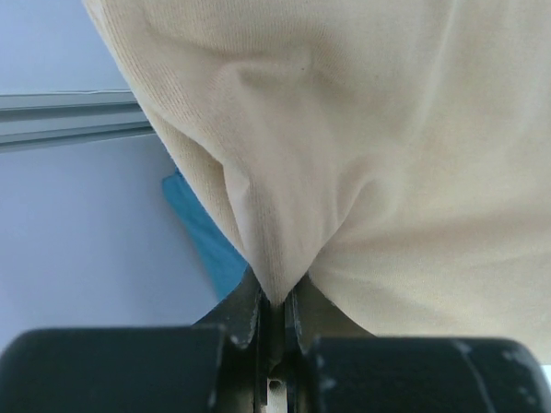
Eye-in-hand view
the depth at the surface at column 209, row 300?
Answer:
Roughly 34.1 centimeters
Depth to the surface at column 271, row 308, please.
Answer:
Roughly 9.2 centimeters
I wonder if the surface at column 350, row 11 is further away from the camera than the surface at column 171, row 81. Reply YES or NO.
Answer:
YES
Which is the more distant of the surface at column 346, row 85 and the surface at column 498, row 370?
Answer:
The surface at column 346, row 85
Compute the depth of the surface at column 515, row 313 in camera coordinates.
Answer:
Roughly 17.2 centimeters
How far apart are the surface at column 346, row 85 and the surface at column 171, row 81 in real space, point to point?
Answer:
Roughly 6.5 centimeters
